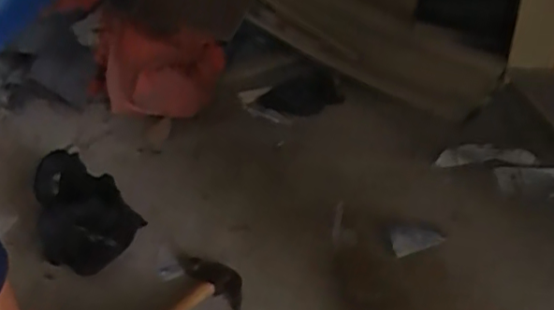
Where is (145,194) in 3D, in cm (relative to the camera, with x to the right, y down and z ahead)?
(-27.5, 8.3, 122.0)

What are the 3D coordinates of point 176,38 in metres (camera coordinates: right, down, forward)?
(-0.264, -0.306, 1.532)

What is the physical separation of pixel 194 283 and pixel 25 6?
3.636ft

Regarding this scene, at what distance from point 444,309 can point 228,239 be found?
414 millimetres

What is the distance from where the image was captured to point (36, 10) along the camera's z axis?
5.363 feet

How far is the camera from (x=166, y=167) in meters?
1.32

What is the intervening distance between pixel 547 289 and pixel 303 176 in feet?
1.67

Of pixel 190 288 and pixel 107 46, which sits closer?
pixel 190 288

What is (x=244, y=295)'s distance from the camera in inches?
37.40

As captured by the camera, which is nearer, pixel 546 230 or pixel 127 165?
pixel 546 230

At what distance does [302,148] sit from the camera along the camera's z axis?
1300 millimetres

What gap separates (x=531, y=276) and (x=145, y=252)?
0.70 m

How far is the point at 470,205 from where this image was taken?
1.11 m

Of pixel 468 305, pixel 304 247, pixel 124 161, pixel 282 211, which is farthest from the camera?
pixel 124 161

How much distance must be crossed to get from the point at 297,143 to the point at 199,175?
0.23 m

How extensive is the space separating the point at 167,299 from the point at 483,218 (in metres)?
0.59

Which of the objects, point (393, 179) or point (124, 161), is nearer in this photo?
point (393, 179)

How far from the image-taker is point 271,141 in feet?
4.43

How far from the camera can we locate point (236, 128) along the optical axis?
1.41 metres

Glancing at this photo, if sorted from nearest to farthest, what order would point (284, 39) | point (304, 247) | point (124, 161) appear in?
point (304, 247) → point (124, 161) → point (284, 39)

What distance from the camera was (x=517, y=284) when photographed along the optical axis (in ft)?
3.50

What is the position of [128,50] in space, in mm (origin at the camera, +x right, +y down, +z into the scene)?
(-392, -276, 1544)

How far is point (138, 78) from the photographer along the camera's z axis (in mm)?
1481
